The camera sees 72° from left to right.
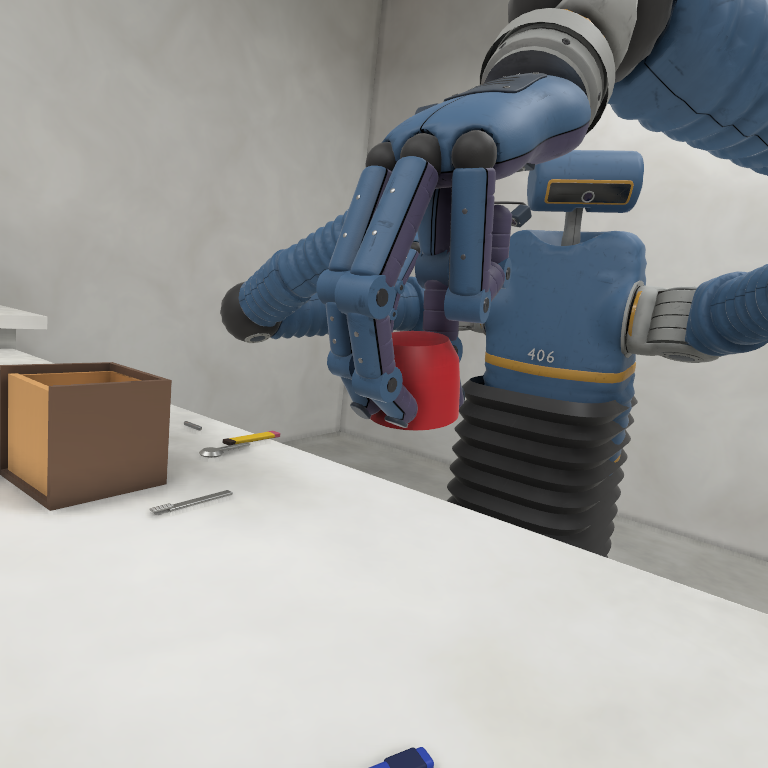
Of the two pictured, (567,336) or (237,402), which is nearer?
(567,336)

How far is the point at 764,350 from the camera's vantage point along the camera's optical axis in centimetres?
255.6

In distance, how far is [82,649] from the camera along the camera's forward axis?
37.8cm

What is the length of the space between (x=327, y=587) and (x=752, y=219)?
9.610 ft

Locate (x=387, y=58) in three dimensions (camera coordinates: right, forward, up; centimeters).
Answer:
(2.5, 373.3, 230.1)

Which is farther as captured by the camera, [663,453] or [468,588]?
[663,453]

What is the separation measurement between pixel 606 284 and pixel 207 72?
2645mm

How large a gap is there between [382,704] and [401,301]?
2.892 ft

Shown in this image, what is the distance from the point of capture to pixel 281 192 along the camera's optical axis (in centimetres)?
331.7

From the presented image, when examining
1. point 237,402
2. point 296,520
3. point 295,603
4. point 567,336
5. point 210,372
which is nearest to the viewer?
point 295,603

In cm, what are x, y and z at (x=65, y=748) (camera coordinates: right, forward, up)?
(-18.0, 29.9, -20.6)

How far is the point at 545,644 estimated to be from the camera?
444 millimetres

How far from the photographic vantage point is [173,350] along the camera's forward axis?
2912 mm

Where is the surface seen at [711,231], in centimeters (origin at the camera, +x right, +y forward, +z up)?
(164.7, 265.5, 76.7)

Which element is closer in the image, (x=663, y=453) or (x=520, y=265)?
(x=520, y=265)

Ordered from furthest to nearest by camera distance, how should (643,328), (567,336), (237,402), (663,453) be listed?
(237,402) → (663,453) → (567,336) → (643,328)

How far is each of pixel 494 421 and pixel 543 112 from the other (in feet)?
2.86

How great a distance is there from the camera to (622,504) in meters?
2.98

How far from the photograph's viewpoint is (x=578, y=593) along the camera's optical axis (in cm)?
53.4

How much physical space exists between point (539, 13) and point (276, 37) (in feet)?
11.36

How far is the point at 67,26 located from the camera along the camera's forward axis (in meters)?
2.24

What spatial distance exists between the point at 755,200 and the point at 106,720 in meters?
3.15

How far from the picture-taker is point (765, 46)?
28.8cm
